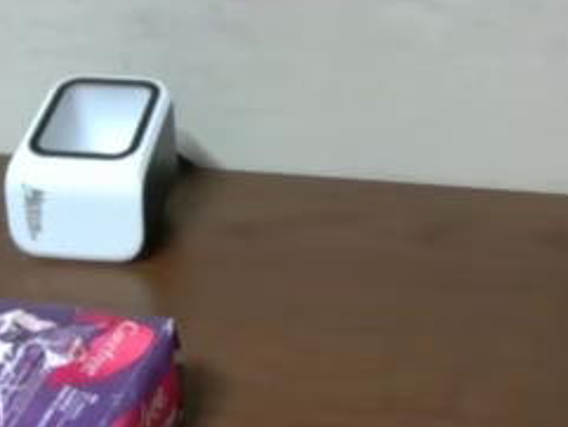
Which has more distance from the camera: pixel (441, 312) or pixel (503, 22)? Answer in a sentence.
Of pixel (503, 22) and pixel (441, 312), the more distant from the viewpoint is pixel (503, 22).
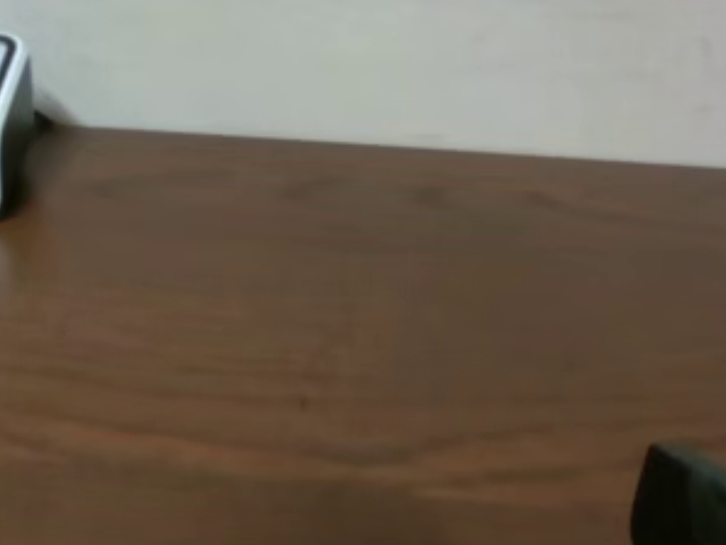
Which has more distance from the camera: pixel (199, 311) or pixel (372, 120)? Answer in a sentence.
Of pixel (372, 120) and pixel (199, 311), the more distant from the viewpoint is pixel (372, 120).
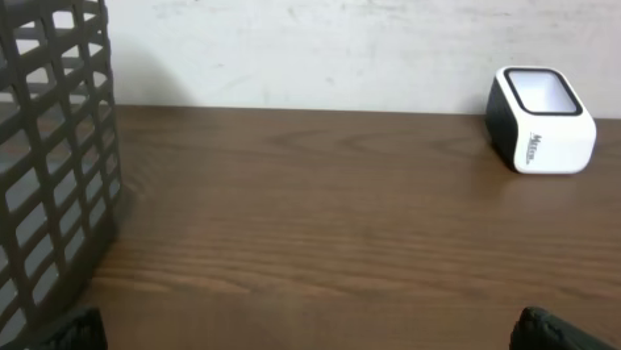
Which has more distance from the camera: pixel (576, 288) or pixel (236, 115)? Answer in a sentence.
Of pixel (236, 115) and pixel (576, 288), the more distant from the viewpoint is pixel (236, 115).
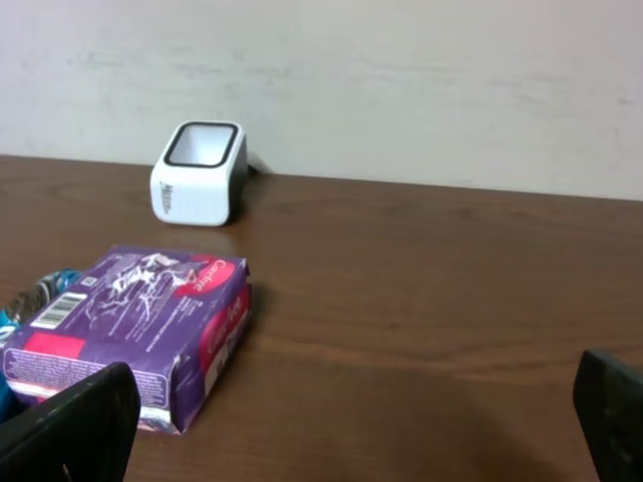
Which has more distance from the camera: pixel (164, 240) or pixel (386, 184)? Answer in a sentence.
Of pixel (386, 184) and pixel (164, 240), the more distant from the viewpoint is pixel (386, 184).
